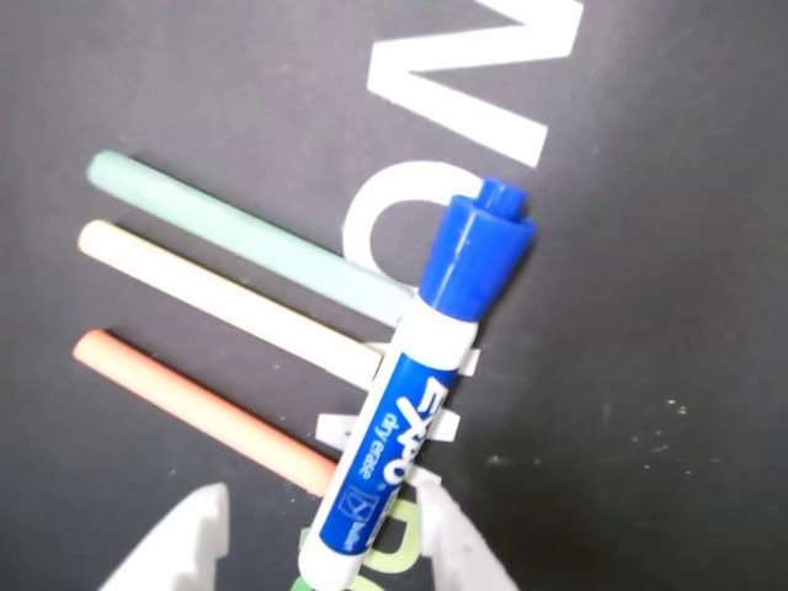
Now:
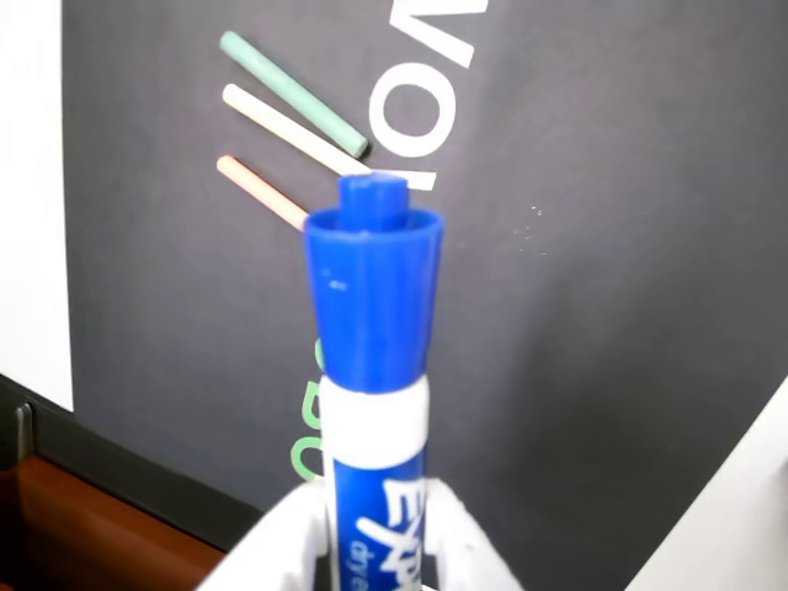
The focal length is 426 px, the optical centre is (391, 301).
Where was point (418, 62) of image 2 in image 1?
[431, 159]
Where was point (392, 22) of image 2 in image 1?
[373, 88]
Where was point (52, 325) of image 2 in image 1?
out of view
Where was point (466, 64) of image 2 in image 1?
[531, 160]
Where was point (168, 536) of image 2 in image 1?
out of view
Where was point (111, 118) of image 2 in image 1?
out of view
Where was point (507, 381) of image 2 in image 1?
out of view
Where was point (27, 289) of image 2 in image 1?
out of view
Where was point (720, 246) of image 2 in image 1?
out of view
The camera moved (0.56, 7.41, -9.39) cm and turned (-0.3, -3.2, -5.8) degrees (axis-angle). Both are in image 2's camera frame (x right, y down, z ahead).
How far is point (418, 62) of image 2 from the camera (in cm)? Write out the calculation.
In image 1: (431, 159)
Lens distortion: small
Corrected for the turn = (431, 159) rotated by (0.3, 3.2, 5.8) degrees = (470, 161)
Parallax in y = 161 − 62 = 99 px
Pixels from centre = 161 − 301 = -140 px
Depth = (focal length × move down − pixels from centre × move ahead) ÷ parallax = (426 × 7.41 − (-140) × (-9.39)) ÷ 99 = (3156.66 − 1314.6) ÷ 99 = 1842.06 ÷ 99 = 18.6 cm
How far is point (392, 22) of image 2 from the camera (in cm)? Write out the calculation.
In image 1: (373, 88)
Lens distortion: small
Corrected for the turn = (373, 88) rotated by (0.3, 3.2, 5.8) degrees = (419, 86)
Parallax in y = 86 − 22 = 64 px
Pixels from centre = 86 − 301 = -215 px
Depth = (focal length × move down − pixels from centre × move ahead) ÷ parallax = (426 × 7.41 − (-215) × (-9.39)) ÷ 64 = (3156.66 − 2018.85) ÷ 64 = 1137.81 ÷ 64 = 17.8 cm
